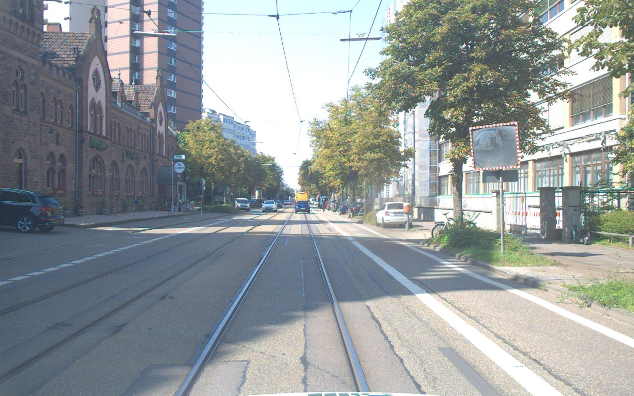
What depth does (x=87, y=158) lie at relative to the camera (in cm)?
3522

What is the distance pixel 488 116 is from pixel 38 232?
740 inches

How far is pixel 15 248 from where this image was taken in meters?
16.7

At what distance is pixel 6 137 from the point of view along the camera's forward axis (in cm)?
2620

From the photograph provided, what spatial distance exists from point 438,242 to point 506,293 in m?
9.45

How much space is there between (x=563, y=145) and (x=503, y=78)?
77.5 ft

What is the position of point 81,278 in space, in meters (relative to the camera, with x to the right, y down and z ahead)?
(-4.65, 1.55, 10.32)

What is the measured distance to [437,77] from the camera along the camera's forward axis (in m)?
17.9

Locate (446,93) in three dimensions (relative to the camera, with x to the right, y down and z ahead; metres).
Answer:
(4.16, -3.24, 17.79)

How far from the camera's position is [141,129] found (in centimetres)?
4840

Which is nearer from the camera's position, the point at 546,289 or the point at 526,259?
the point at 546,289

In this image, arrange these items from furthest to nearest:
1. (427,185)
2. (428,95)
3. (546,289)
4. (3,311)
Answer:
(427,185) → (428,95) → (546,289) → (3,311)

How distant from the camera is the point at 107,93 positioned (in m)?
38.9

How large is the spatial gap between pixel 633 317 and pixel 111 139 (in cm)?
3841

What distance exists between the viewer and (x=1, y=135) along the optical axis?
84.7 feet

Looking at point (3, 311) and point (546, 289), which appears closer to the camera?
point (3, 311)

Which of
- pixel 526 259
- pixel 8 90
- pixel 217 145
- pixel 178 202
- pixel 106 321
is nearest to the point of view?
pixel 106 321

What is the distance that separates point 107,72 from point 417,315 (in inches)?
1467

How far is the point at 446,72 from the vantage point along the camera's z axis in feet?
61.2

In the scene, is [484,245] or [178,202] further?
[178,202]

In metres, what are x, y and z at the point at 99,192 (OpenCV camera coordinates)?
(-15.76, -0.17, 37.75)

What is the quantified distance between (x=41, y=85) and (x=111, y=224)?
27.7 ft

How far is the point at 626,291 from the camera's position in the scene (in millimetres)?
8332
